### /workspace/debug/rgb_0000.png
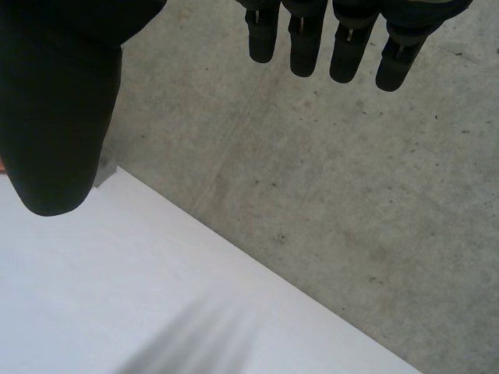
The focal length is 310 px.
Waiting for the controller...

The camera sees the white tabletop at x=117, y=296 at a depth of 35.4 cm.
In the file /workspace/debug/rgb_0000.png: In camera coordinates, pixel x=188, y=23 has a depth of 71.9 cm.
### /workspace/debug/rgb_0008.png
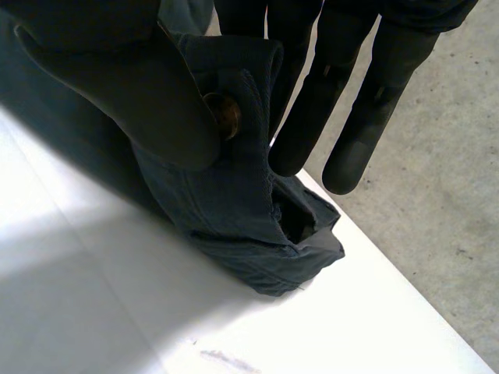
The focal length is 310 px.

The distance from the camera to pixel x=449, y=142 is 54.3 cm.
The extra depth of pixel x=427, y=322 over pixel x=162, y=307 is 31.3 cm.
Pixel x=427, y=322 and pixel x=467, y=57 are 44.8 cm apart.
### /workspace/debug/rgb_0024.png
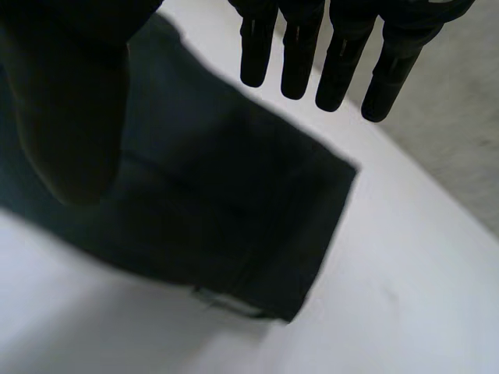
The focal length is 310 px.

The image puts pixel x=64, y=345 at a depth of 15.3 cm.
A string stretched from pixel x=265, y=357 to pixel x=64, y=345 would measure 11.9 cm.
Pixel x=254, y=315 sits 21.5 cm from the camera.
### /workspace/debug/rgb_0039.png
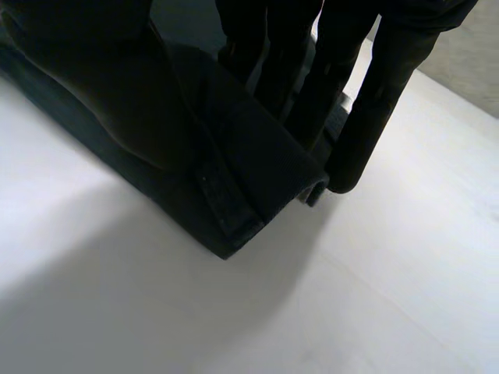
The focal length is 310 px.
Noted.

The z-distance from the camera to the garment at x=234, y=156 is 10.7 cm.
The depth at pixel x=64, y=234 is 10.6 cm.
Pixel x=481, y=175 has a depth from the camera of 29.5 cm.
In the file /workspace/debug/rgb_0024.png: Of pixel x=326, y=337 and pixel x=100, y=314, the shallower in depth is pixel x=100, y=314.
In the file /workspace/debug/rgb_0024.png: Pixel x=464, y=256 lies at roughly 44.5 cm from the camera.
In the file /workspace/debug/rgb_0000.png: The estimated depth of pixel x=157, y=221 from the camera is 60.2 cm.
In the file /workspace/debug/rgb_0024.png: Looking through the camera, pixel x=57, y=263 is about 17.5 cm away.
